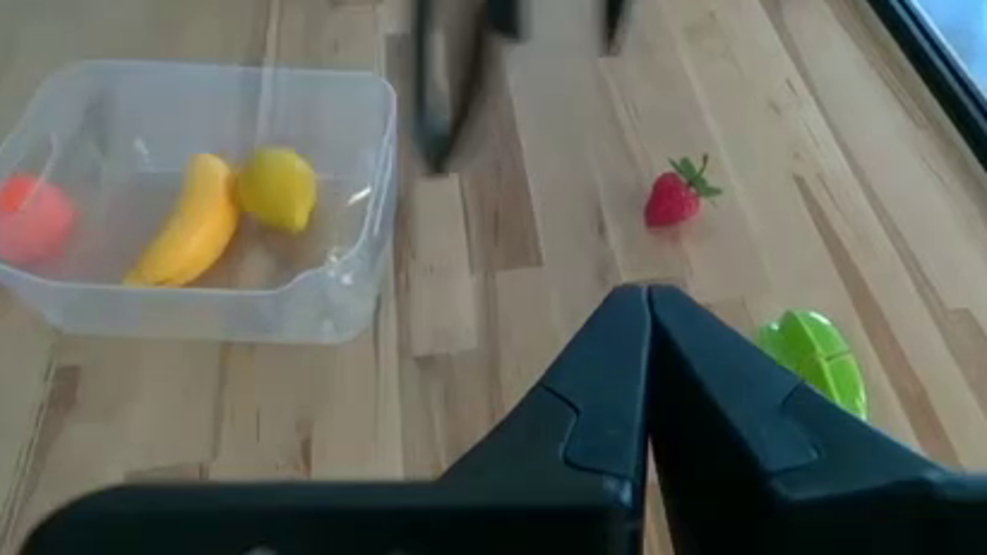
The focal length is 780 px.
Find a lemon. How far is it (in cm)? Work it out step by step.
Pixel: (279, 183)
Edges: (265, 224), (290, 149)
Span in the image = sqrt((290 - 265)**2 + (224 - 149)**2) = 79 px
True span ~ 4.6 cm
Distance = focal length * true span / span in the image = 780 * 4.6 / 79 = 45.4 cm
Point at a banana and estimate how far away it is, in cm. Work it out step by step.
Pixel: (198, 229)
Edges: (169, 219), (224, 249)
Span in the image = sqrt((224 - 169)**2 + (249 - 219)**2) = 63 px
True span ~ 3.5 cm
Distance = focal length * true span / span in the image = 780 * 3.5 / 63 = 43.3 cm
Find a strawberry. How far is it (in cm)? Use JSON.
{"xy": [678, 193], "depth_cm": 48.4}
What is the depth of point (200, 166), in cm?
46.1
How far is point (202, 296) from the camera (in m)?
0.38
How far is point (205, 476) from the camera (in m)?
0.37
